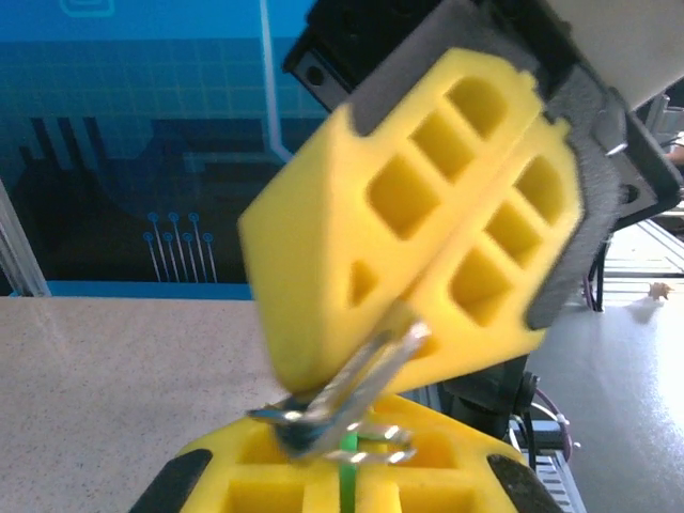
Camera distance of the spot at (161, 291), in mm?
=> 769
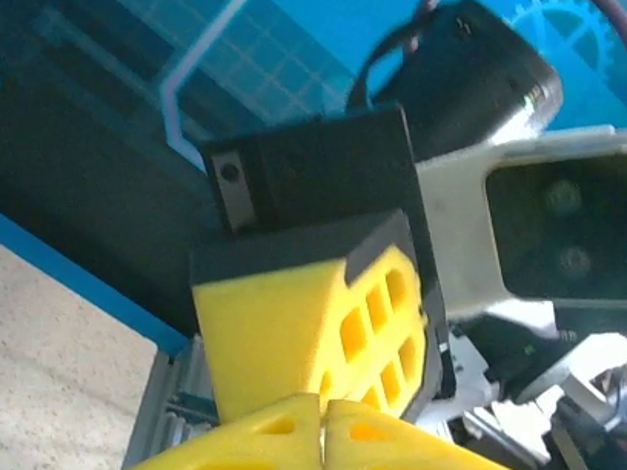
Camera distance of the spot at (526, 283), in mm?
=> 169
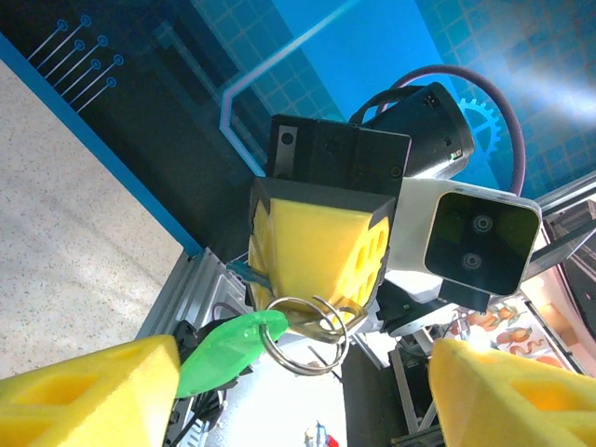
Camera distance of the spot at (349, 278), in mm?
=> 116
